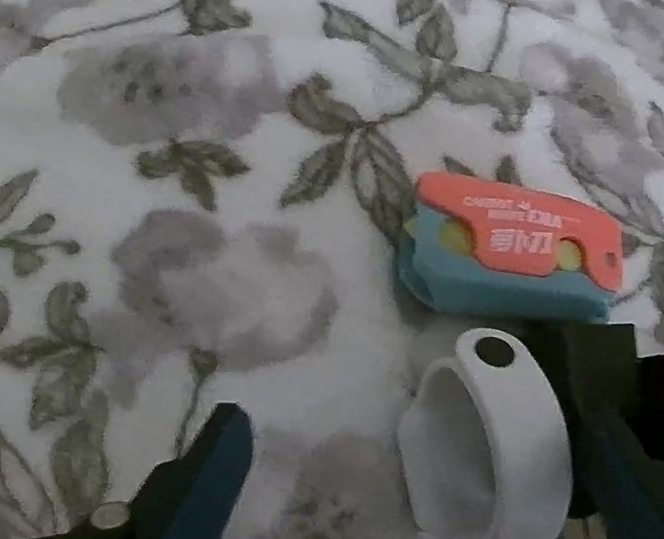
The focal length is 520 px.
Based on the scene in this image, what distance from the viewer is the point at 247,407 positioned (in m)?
0.140

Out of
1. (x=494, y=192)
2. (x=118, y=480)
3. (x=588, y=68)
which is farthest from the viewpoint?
(x=588, y=68)

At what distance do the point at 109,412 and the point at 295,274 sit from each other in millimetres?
68

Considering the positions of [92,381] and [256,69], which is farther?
[256,69]

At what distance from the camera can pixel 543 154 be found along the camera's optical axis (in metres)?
0.178

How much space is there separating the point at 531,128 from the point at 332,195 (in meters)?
0.081

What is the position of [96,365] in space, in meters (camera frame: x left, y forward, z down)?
(0.068, 0.136, 0.027)

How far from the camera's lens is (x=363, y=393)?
0.146 meters

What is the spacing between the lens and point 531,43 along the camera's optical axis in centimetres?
19.7

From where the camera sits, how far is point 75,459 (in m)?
0.127

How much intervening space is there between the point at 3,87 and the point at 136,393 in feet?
0.394

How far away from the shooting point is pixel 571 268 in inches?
5.79

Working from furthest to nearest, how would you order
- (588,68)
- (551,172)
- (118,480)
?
(588,68), (551,172), (118,480)

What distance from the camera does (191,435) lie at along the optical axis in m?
0.135

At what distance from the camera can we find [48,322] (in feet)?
0.450

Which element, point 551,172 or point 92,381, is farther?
point 551,172

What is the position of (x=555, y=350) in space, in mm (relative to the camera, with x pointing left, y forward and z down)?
(-57, 124, 21)

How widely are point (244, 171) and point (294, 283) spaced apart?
3.9cm

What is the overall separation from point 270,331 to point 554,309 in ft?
0.278

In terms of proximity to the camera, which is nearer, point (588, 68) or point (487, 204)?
point (487, 204)

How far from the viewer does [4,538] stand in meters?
0.116

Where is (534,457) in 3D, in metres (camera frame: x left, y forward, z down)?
(-0.043, 0.102, 0.041)
